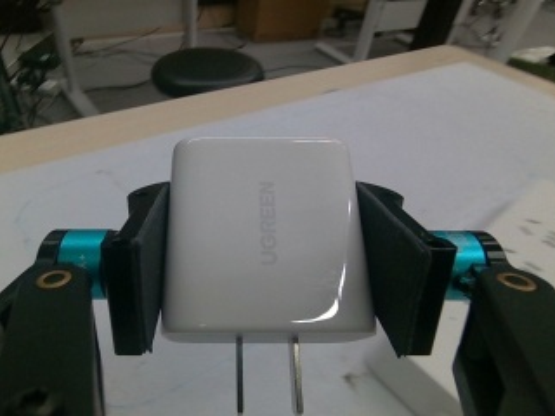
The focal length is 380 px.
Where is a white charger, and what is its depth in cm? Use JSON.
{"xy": [266, 271], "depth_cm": 8.5}
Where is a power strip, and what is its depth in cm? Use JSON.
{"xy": [541, 229], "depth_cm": 23.7}
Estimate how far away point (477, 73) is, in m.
0.513
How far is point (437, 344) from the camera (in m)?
0.173
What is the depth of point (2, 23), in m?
2.273
